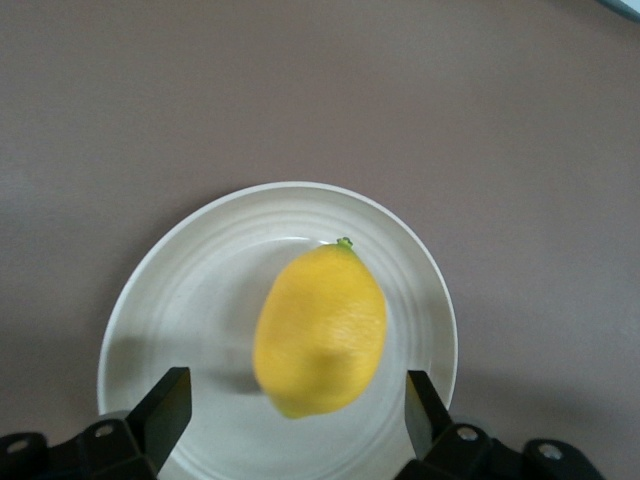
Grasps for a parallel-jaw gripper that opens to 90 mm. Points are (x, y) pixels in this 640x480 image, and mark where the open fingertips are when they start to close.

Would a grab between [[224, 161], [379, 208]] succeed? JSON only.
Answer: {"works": false, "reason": "misses"}

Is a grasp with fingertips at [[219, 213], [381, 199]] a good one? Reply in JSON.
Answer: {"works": false, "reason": "misses"}

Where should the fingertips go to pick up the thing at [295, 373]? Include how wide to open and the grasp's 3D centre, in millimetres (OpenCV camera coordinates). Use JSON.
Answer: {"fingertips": [[242, 276], [383, 355]], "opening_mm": 83, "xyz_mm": [-2, 36, 185]}

